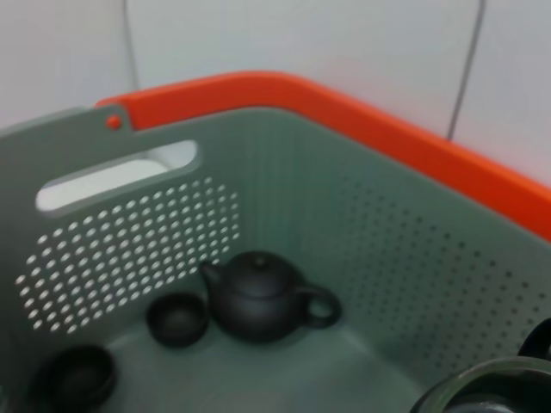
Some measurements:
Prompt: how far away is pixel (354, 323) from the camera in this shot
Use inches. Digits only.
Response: 16.3

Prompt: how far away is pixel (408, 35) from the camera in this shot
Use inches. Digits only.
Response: 12.7

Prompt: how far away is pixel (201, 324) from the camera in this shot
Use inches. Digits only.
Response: 15.9

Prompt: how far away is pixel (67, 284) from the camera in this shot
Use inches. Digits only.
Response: 14.2

